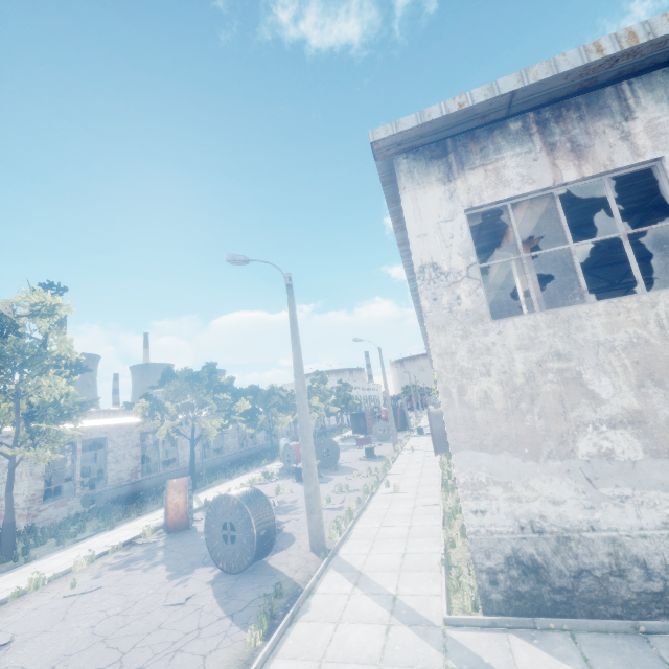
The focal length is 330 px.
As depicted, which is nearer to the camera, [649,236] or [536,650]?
[536,650]

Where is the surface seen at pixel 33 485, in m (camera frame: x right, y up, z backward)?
(-15.93, -8.01, -17.73)

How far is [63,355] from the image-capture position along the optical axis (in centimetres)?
1564

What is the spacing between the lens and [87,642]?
23.1 ft

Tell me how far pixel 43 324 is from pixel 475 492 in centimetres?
1933

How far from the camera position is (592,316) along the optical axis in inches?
254

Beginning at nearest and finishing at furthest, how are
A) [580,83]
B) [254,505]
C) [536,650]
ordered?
[536,650] < [580,83] < [254,505]

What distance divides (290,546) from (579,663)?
792 cm

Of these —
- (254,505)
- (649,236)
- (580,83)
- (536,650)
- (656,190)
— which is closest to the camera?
(536,650)

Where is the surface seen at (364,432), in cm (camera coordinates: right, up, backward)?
(409, -1341, -4591)

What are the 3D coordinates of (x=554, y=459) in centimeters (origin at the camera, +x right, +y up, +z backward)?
(411, -233, -624)

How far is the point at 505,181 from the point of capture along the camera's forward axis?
7.37 meters

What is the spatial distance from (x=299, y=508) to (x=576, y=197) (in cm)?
1623

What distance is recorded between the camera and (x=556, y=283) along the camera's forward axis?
22078 mm

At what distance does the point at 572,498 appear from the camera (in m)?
6.07

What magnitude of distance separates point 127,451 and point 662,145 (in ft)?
95.8

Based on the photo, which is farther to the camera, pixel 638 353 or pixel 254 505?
pixel 254 505

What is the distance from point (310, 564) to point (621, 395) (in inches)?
332

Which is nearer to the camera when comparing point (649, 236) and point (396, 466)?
point (649, 236)

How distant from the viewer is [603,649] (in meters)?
5.07

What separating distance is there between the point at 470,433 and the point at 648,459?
2.89 metres

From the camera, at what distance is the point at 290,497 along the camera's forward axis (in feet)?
56.0

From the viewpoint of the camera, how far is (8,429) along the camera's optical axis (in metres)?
19.6
